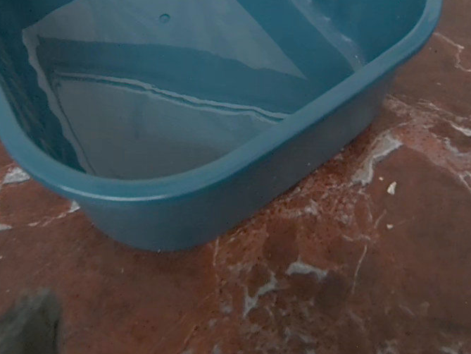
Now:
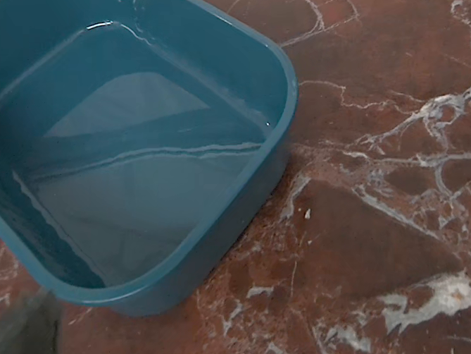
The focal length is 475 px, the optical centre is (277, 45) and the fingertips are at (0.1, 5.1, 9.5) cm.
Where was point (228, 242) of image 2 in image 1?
[276, 189]
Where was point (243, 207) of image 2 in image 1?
[308, 148]
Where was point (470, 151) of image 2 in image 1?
out of view
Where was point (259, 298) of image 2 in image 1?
[304, 280]
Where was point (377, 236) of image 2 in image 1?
out of view
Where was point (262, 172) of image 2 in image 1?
[346, 111]
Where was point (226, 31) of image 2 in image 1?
out of view
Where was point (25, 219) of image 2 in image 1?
[15, 72]
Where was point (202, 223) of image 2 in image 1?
[249, 147]
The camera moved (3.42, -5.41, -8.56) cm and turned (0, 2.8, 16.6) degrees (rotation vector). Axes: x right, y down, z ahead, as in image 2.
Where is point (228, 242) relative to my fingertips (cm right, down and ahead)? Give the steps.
Same point in image 1: (276, 189)
Lens distortion: small
With the camera's turn undone = (276, 189) rotated by (0, -2.8, -16.6) degrees = (294, 187)
Shift in x = 294 - 228 = 66 px
Pixels from centre = 294 - 277 = 17 px
Depth = (focal length * move right - pixels from centre * move ahead) / shift = (475 * 3.42 - 17 * (-8.56)) / 66 = (1624.5 - (-145.52)) / 66 = 1770.02 / 66 = 26.8 cm
Right of the camera ≈ -2.7 cm
Down from the camera ≈ 10.3 cm
Offset = (right, down, depth) - fingertips = (-2.7, 10.3, 26.8) - (0.1, 5.1, 9.5) = (-2.8, 5.2, 17.3) cm
Is that point where the fingertips would close? no
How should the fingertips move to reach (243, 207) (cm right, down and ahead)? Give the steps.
Same point in image 1: (308, 148)
Lens distortion: small, but non-square pixels can throw off triangulation
Depth by eye ≈ 25.5 cm
Right of the camera ≈ -1.8 cm
Down from the camera ≈ 8.1 cm
Offset = (right, down, depth) - fingertips = (-1.8, 8.1, 25.5) - (0.1, 5.1, 9.5) = (-1.9, 3.0, 16.0) cm
Is that point where the fingertips would close? no
